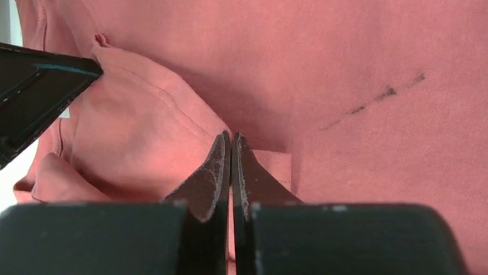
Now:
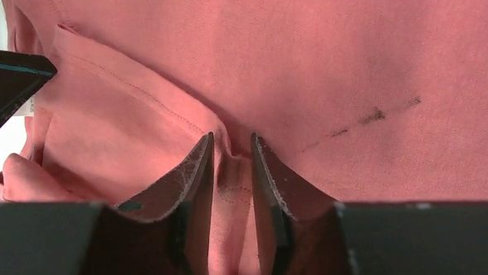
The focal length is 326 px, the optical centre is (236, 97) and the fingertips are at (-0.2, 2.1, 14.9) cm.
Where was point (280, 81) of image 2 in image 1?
[304, 70]
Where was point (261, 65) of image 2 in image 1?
[287, 56]
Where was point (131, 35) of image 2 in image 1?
[164, 36]
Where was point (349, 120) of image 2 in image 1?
[366, 98]
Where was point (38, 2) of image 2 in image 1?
[76, 11]
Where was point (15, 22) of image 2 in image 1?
[50, 26]
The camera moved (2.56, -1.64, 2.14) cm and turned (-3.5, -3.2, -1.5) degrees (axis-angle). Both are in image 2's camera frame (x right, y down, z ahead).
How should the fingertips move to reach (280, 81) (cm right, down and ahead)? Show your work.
In image 1: (304, 70)
Lens distortion: small
Corrected for the turn = (304, 70) rotated by (3.5, 3.2, 1.5) degrees = (325, 51)
Parallax in x = 325 − 280 = 45 px
Pixels from centre = 325 − 236 = 89 px
Depth = (focal length × move right − pixels from centre × move ahead) / parallax = (326 × 2.56 − 89 × 2.14) / 45 = (834.56 − 190.46) / 45 = 644.1 / 45 = 14.3 cm
Right of the camera = (x − centre x) × depth / focal length = (280 − 236) × 14.3 / 326 = 1.9 cm
Down from the camera = (y − centre y) × depth / focal length = (81 − 97) × 14.3 / 326 = -0.7 cm
From the fingertips = (right, down, depth) − fingertips = (1.9, -0.7, 14.3) − (-0.2, 2.1, 14.9) = (2.1, -2.8, -0.6) cm
Is that point where the fingertips would close? no
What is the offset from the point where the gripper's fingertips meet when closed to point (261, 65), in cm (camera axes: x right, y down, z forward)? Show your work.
In image 1: (287, 56)
Lens distortion: small
Corrected for the turn = (287, 56) rotated by (3.5, 3.2, 1.5) degrees = (308, 37)
Parallax in x = 308 − 261 = 47 px
Pixels from centre = 308 − 236 = 72 px
Depth = (focal length × move right − pixels from centre × move ahead) / parallax = (326 × 2.56 − 72 × 2.14) / 47 = (834.56 − 154.08) / 47 = 680.48 / 47 = 14.5 cm
Right of the camera = (x − centre x) × depth / focal length = (261 − 236) × 14.5 / 326 = 1.1 cm
Down from the camera = (y − centre y) × depth / focal length = (65 − 97) × 14.5 / 326 = -1.4 cm
From the fingertips = (right, down, depth) − fingertips = (1.1, -1.4, 14.5) − (-0.2, 2.1, 14.9) = (1.3, -3.5, -0.4) cm
Is that point where the fingertips would close? no
